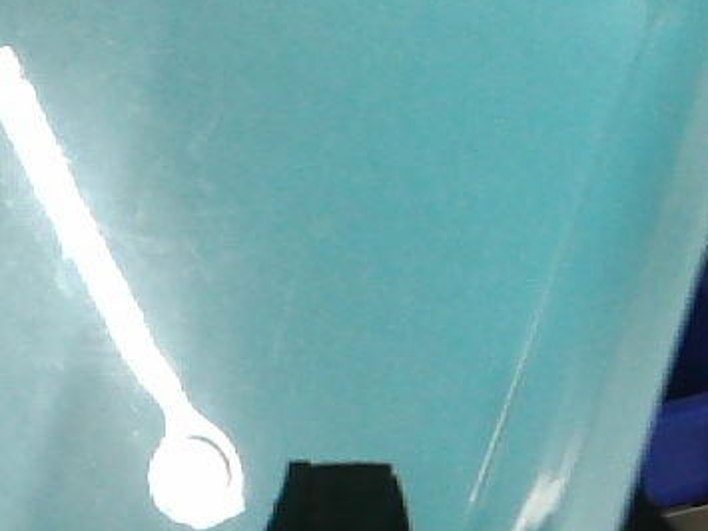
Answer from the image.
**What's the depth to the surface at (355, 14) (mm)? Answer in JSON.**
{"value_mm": 193}

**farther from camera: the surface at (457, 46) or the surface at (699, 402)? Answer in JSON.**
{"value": "surface at (699, 402)"}

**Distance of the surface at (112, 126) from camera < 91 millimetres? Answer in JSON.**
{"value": false}

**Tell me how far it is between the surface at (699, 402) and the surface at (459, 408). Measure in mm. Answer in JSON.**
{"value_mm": 680}

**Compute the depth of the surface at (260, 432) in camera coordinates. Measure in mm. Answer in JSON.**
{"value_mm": 182}

